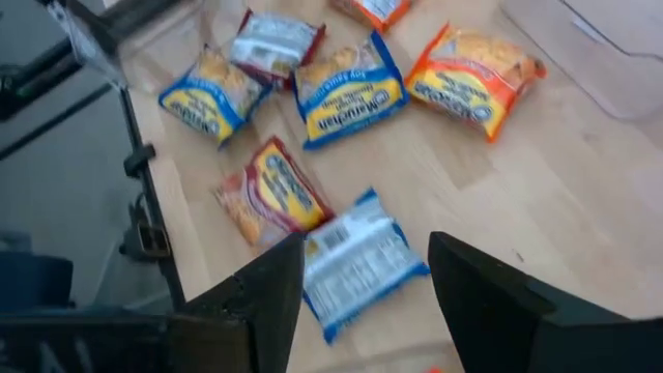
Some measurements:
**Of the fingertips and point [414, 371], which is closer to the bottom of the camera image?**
Point [414, 371].

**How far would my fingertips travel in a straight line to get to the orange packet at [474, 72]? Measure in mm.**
344 millimetres.

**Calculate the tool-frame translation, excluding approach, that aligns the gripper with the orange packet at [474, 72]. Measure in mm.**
151 millimetres right / 46 millimetres up.

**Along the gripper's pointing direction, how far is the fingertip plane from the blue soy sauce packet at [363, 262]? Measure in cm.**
20.0 centimetres.

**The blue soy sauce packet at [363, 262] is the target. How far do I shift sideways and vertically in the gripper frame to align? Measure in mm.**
20 millimetres right / 137 millimetres down.

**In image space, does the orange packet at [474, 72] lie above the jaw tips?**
Yes.

